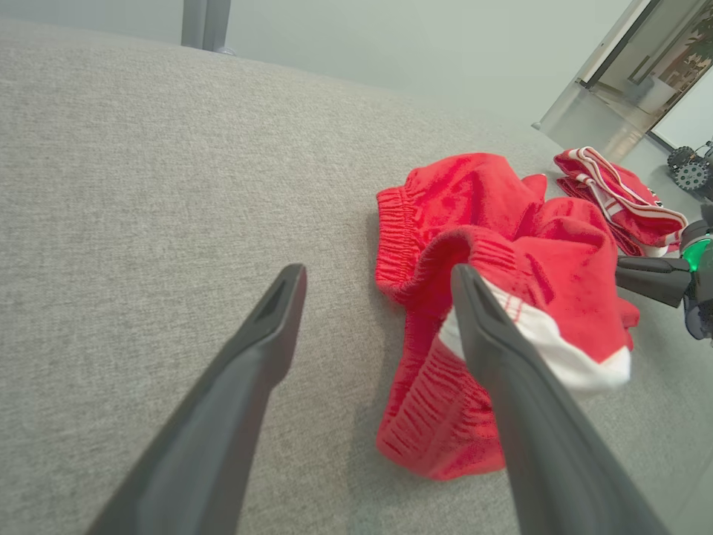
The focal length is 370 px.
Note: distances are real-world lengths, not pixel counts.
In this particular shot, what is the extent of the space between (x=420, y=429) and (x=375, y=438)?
0.106ft

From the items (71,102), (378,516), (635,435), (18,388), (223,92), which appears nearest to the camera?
(18,388)

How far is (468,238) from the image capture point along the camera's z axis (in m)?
0.138

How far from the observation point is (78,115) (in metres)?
0.195

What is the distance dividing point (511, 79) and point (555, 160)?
64.7cm

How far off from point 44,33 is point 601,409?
452 millimetres

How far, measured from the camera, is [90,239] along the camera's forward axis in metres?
0.153

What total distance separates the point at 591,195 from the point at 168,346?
430 mm

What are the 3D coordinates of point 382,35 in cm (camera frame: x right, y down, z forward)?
(5.2, -46.2, 69.2)

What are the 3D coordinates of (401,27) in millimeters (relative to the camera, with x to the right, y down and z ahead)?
(91, -479, 691)

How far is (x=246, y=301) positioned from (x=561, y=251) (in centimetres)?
13.6

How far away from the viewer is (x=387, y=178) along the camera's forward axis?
10.51 inches

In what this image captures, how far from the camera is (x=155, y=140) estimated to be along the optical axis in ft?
0.669

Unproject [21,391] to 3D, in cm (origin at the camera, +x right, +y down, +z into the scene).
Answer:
(-10.7, 4.0, 11.5)

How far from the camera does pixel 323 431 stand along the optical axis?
14.4 centimetres

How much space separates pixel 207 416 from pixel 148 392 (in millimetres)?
81

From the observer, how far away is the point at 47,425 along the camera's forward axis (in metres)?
0.113

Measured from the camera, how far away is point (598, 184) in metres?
0.382

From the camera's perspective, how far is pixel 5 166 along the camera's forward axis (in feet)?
0.521

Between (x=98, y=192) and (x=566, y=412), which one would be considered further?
(x=98, y=192)

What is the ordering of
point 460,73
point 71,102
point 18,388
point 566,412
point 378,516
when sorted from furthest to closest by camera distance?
point 460,73
point 71,102
point 378,516
point 18,388
point 566,412

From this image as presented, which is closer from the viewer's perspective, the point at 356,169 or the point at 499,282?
the point at 499,282

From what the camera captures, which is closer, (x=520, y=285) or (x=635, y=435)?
(x=520, y=285)
